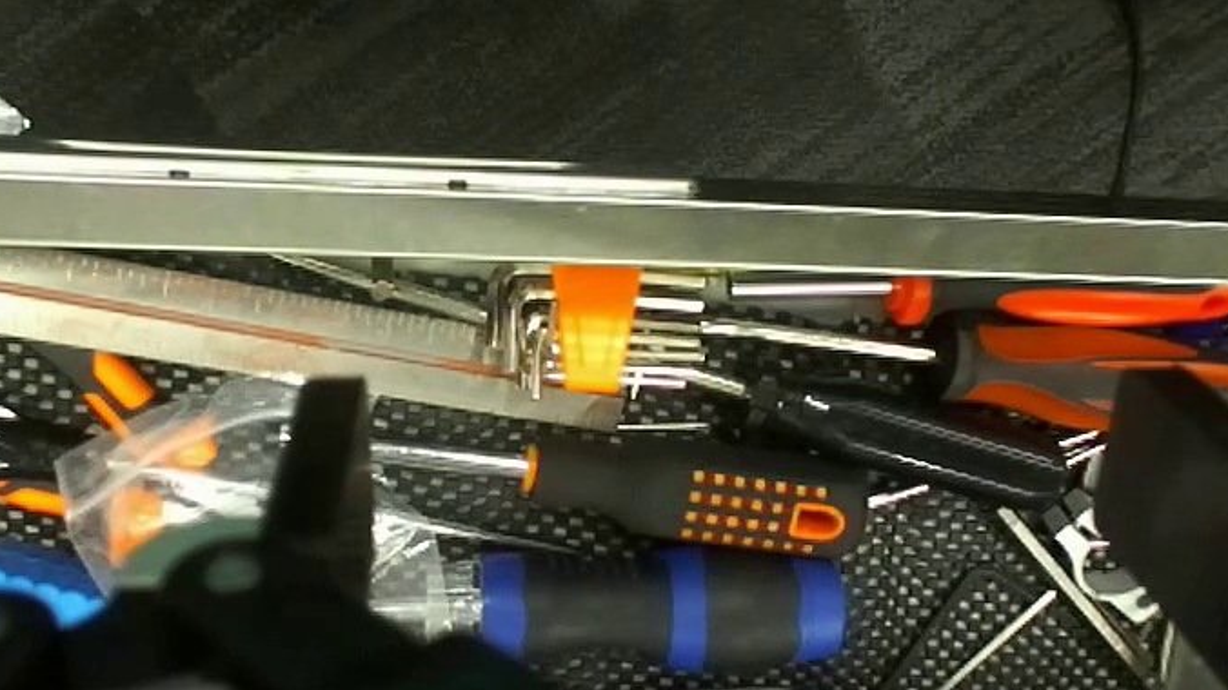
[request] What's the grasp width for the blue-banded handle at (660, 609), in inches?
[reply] 1.4 inches.
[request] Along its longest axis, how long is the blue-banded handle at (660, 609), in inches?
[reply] 4.5 inches.
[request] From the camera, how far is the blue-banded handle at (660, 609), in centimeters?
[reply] 40.8 centimeters.
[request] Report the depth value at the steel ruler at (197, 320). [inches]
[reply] 14.7 inches.
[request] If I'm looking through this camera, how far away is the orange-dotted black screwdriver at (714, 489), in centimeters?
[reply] 40.2 centimeters.
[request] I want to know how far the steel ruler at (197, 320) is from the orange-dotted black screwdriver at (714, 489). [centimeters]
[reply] 16.0 centimeters.
